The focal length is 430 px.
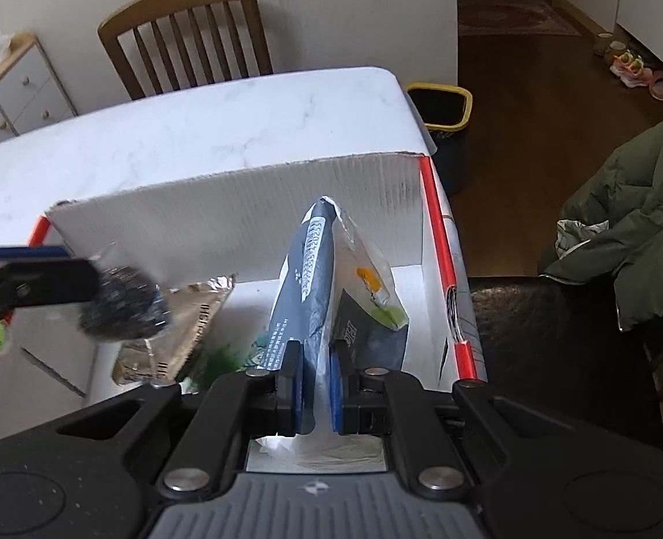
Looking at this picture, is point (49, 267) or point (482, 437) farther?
point (49, 267)

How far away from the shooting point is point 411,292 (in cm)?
31.6

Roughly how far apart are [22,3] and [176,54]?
1.875 feet

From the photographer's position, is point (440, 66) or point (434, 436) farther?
point (440, 66)

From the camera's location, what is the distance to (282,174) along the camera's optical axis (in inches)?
10.18

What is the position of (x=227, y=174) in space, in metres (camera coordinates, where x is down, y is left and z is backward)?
(-0.059, 0.064, -0.258)

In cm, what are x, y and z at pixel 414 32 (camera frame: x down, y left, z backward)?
(-69.2, -25.0, -112.4)

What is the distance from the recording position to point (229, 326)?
320 mm

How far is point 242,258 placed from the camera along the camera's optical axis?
31.8 cm

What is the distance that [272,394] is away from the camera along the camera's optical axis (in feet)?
0.320

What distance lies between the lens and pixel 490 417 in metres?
0.074

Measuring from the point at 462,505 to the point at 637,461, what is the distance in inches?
1.26

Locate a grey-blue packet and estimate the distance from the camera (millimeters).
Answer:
(305, 291), 139 millimeters

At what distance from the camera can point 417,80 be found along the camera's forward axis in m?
1.267

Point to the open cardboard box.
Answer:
(238, 201)

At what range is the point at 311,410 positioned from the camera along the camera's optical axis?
4.85 inches

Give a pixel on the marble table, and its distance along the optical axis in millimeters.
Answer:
(180,123), 504 millimeters

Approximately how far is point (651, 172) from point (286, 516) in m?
0.597

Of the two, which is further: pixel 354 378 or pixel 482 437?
pixel 354 378

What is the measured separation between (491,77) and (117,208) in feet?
6.205
